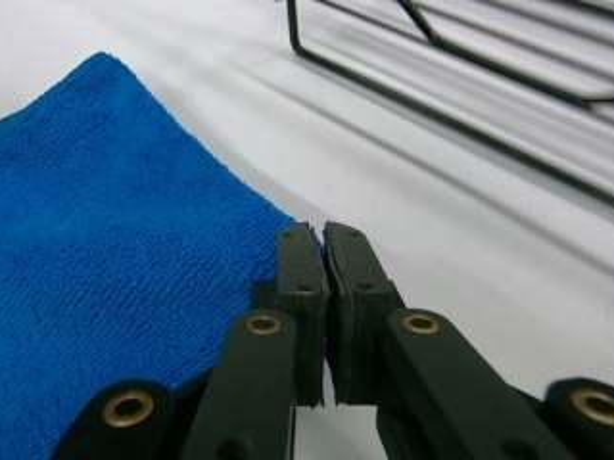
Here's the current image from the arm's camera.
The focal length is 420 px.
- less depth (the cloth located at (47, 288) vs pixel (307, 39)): cloth located at (47, 288)
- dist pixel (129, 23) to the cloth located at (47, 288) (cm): 16.8
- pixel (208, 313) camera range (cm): 12.2
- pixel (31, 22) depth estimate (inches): 9.1
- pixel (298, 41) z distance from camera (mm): 200
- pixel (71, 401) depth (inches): 4.1
